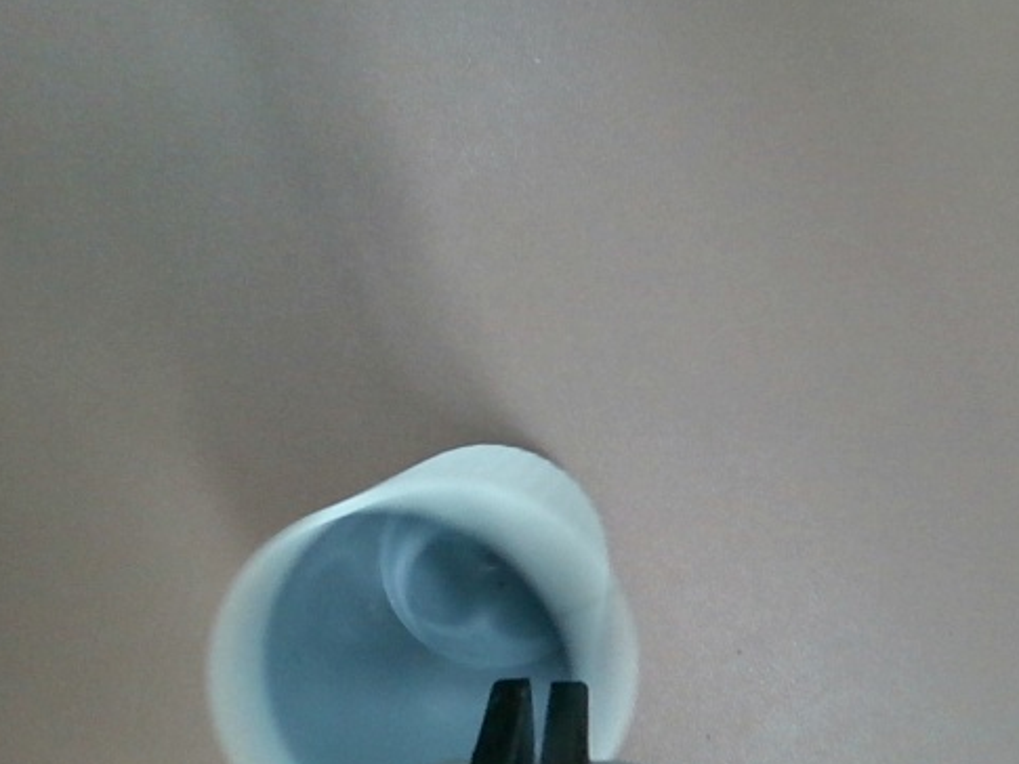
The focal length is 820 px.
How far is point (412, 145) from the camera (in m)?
0.262
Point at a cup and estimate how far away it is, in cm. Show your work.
Pixel: (341, 655)
Endpoints: (209, 682), (618, 583)
Apparent span = √((618 − 209)² + (682 − 583)²) = 421 px
Real span ≈ 11.9 cm
Depth = focal length × real span / apparent span = 820 × 11.9 / 421 = 23.2 cm
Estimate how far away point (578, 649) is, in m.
0.243
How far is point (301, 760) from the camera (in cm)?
19.5
